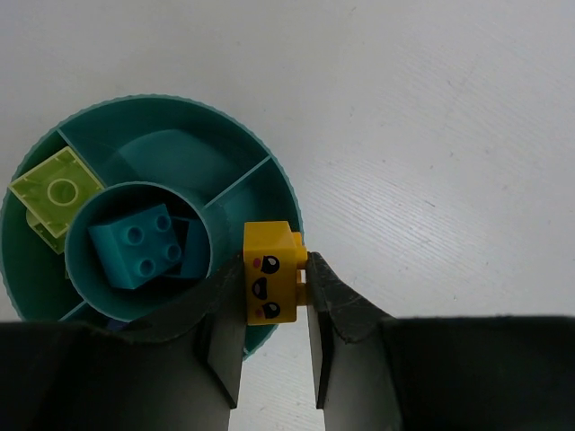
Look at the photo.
Turning the camera which way, left or right, would fail to move the round teal dish @ [148, 115] toward the centre of the frame? right
Seen from the camera, to align the gripper with the lime green lego @ [57, 192], should I move the gripper left or right? left
